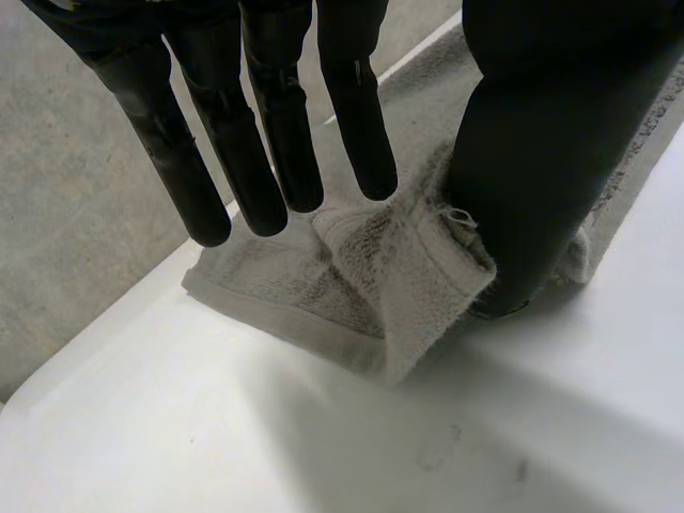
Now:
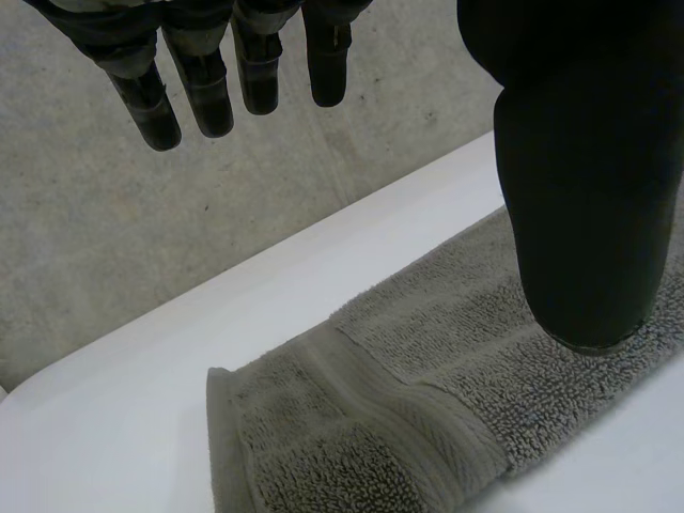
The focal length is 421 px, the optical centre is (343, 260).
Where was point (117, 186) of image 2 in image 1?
[57, 165]
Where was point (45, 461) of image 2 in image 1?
[68, 436]
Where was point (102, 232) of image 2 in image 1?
[55, 218]
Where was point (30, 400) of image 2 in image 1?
[31, 399]
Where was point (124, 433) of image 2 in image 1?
[142, 387]
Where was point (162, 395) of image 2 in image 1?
[171, 345]
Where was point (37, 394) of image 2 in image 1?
[38, 392]
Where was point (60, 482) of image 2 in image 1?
[91, 446]
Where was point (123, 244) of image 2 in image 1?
[82, 226]
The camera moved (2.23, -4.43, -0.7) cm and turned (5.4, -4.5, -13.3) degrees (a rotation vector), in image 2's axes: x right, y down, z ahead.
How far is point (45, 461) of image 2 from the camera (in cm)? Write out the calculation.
Same point in image 1: (68, 436)
Lens distortion: small
Without the rotation = (68, 436) rotated by (-5.4, 4.5, 13.3) degrees = (67, 409)
Shift in y = 409 - 461 = -52 px
Pixels from centre = 409 - 260 = 149 px
Depth = (focal length × move down - pixels from centre × move ahead) / shift = (421 × (-4.43) - 149 × (-0.7)) / (-52) = (-1865.03 - (-104.3)) / (-52) = -1760.73 / (-52) = 33.9 cm
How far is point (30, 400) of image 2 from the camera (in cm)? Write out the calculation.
Same point in image 1: (31, 399)
Lens distortion: small
Without the rotation = (31, 399) rotated by (-5.4, 4.5, 13.3) degrees = (45, 364)
Shift in y = 364 - 400 = -36 px
Pixels from centre = 364 - 260 = 104 px
Depth = (focal length × move down - pixels from centre × move ahead) / shift = (421 × (-4.43) - 104 × (-0.7)) / (-36) = (-1865.03 - (-72.8)) / (-36) = -1792.23 / (-36) = 49.8 cm
